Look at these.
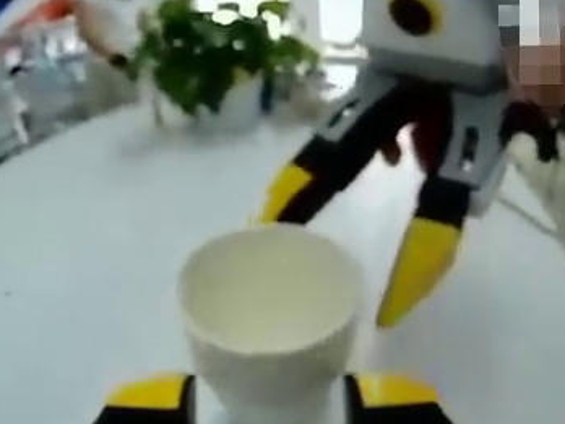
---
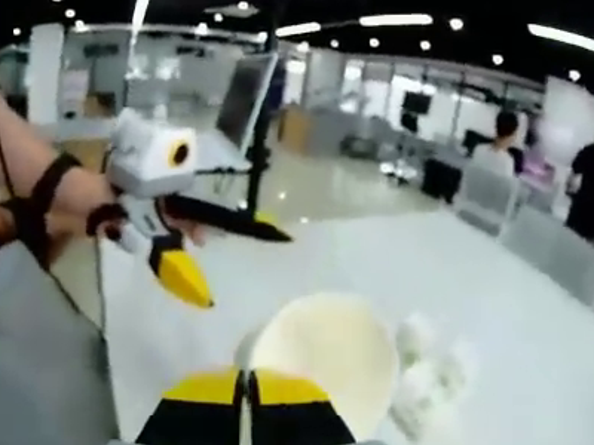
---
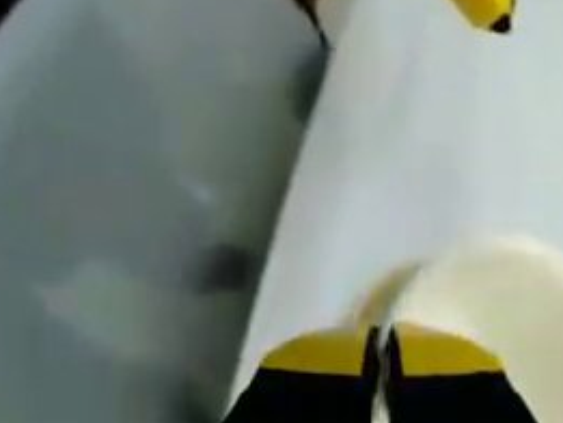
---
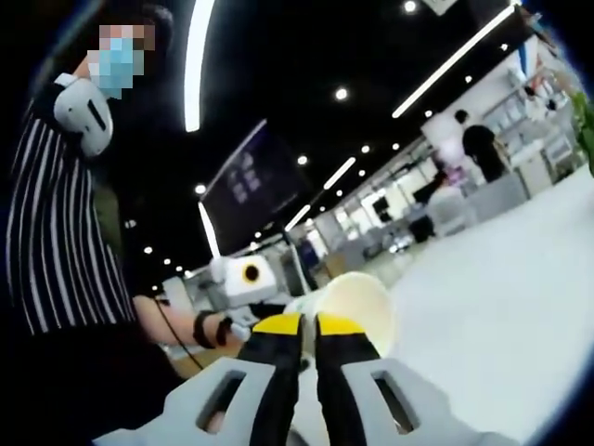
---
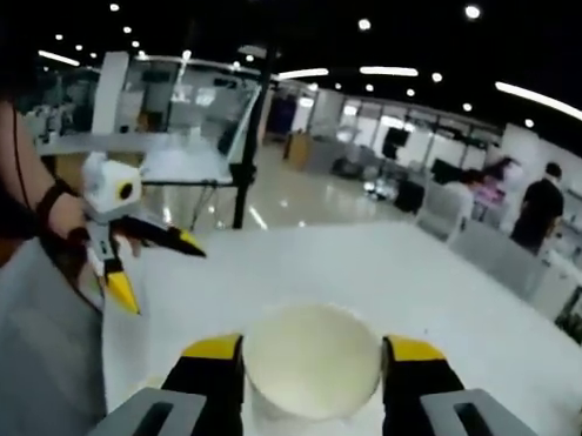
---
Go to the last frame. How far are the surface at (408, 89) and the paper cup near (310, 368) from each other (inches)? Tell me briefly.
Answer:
approx 244 inches
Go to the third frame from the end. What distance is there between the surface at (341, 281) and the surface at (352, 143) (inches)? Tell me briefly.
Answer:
4 inches
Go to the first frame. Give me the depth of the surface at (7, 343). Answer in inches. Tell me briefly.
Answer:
Looks like 8 inches.
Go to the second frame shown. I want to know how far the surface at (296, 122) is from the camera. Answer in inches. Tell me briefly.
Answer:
About 213 inches.
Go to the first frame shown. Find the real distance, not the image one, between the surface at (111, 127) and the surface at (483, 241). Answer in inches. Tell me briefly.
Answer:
About 36 inches.
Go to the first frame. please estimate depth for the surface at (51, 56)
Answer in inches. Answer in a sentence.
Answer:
It's about 140 inches away.
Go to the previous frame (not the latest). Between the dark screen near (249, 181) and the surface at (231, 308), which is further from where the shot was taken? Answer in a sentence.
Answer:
The dark screen near (249, 181) lies farther out.
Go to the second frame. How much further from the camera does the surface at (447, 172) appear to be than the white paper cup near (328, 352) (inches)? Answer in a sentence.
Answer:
The surface at (447, 172) is 158 inches farther back.
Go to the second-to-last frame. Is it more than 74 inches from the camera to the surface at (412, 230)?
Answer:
yep
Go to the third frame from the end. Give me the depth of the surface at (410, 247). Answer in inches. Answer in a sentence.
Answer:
Its depth is about 11 inches.
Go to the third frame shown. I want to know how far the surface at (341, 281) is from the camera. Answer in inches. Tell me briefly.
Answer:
11 inches.
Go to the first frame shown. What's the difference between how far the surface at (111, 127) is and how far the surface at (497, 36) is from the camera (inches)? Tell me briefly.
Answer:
28 inches farther.
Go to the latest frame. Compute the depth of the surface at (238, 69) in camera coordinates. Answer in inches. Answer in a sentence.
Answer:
I'd estimate 211 inches.
